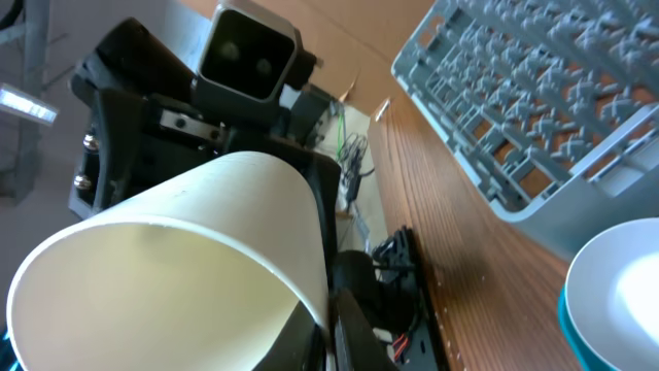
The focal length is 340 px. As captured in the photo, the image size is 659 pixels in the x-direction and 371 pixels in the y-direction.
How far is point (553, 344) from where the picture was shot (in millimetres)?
325

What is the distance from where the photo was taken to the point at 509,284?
1.276 feet

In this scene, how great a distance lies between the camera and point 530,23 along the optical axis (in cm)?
47.1

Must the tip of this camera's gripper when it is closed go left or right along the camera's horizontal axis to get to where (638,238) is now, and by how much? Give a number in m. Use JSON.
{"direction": "right", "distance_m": 0.257}

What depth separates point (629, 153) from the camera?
0.268m

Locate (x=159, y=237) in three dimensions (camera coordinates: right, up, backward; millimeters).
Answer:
(-57, -18, -112)

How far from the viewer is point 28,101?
3.429 m

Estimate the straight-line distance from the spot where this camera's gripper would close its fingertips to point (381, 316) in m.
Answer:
0.367

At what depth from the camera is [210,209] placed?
0.068 m

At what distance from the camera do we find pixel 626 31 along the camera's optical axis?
0.374 metres

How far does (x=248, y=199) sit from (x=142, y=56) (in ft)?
0.669

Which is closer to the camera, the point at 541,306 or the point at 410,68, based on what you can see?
the point at 541,306

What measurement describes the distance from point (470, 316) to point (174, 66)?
0.422 meters

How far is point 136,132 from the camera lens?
15.0 centimetres

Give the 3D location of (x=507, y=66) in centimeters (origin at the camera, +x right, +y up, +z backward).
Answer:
(27.4, 17.8, -50.2)

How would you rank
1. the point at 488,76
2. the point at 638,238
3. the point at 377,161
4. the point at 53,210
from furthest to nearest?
the point at 53,210
the point at 377,161
the point at 488,76
the point at 638,238

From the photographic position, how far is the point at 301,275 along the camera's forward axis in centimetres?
6.9

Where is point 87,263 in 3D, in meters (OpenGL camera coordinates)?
(-0.063, -0.021, -0.087)

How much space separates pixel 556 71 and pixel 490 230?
21.6 centimetres

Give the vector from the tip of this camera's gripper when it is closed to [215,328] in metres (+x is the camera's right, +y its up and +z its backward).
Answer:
(-0.039, -0.016, -0.021)

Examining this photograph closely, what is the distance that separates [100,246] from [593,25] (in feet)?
1.790

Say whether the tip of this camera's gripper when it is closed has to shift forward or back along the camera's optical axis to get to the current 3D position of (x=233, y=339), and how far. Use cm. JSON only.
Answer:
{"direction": "forward", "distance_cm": 2.1}

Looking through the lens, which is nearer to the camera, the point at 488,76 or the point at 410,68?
the point at 488,76

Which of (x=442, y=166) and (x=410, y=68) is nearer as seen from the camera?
(x=442, y=166)

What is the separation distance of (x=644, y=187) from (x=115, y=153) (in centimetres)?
38.1

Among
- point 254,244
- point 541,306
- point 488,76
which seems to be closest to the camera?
point 254,244

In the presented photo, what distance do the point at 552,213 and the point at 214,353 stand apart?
299 mm
